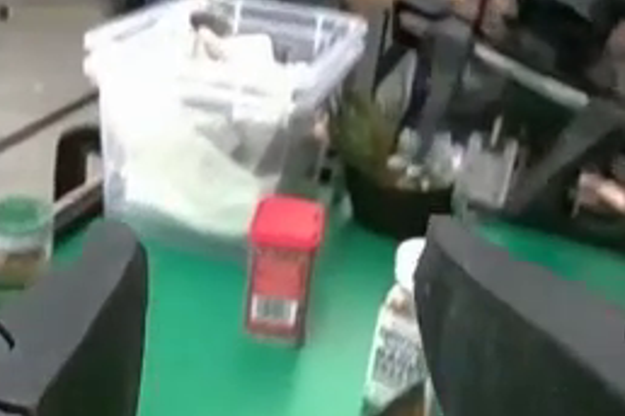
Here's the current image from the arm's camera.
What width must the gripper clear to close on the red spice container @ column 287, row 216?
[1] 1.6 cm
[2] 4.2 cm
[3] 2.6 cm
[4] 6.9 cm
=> 2
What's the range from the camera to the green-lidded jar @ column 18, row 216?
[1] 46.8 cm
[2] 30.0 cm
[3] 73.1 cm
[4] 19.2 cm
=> 1
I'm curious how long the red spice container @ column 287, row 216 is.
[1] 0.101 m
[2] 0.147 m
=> 1
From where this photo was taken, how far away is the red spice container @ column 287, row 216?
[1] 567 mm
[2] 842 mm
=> 1
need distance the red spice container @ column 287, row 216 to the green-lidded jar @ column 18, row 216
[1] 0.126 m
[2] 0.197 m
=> 2
